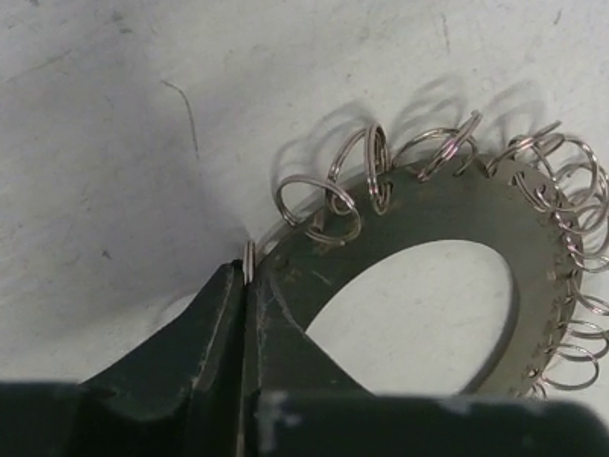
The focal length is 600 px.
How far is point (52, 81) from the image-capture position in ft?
0.38

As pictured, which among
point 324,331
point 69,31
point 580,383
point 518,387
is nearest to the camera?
point 69,31

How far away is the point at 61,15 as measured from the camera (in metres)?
0.11

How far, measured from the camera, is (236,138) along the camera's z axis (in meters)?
0.14

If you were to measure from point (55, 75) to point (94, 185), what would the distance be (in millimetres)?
26

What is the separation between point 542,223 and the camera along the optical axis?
7.70 inches

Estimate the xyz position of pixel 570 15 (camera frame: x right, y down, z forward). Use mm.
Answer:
(72, -57, 163)

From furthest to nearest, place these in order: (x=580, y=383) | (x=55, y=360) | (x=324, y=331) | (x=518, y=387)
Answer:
(x=580, y=383), (x=518, y=387), (x=324, y=331), (x=55, y=360)

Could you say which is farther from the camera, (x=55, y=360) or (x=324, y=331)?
(x=324, y=331)

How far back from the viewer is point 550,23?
161 millimetres

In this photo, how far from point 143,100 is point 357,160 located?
0.06 m

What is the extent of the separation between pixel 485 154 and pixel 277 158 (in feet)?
0.21

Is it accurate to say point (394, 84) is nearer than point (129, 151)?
No

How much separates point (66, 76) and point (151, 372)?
6.6cm

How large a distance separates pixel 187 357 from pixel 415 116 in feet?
0.32

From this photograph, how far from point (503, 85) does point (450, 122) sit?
0.02m

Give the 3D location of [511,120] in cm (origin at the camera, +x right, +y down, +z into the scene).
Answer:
(5.8, -3.1, 17.2)

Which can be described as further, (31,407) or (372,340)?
(372,340)

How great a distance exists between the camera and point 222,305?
11.3 cm

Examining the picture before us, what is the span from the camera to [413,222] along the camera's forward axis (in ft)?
0.57

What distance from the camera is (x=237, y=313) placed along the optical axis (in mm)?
114

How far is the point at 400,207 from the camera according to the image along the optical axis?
0.17 m

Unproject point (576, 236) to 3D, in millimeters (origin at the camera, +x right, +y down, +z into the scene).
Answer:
(91, 2, 205)
